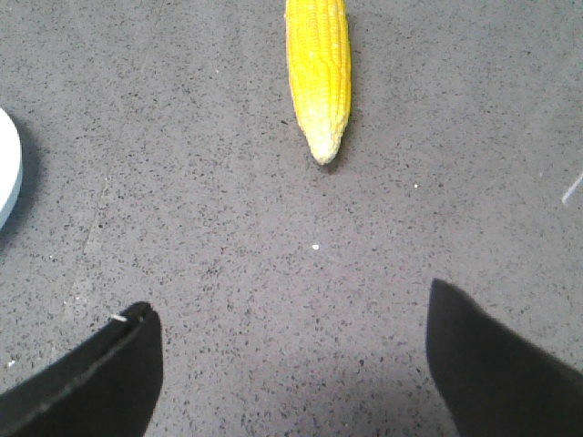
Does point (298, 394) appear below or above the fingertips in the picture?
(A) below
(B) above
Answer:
A
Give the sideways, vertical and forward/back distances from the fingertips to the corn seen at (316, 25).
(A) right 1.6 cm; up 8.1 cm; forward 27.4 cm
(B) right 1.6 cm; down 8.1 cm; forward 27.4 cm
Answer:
A
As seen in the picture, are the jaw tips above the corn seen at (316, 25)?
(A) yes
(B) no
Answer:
B
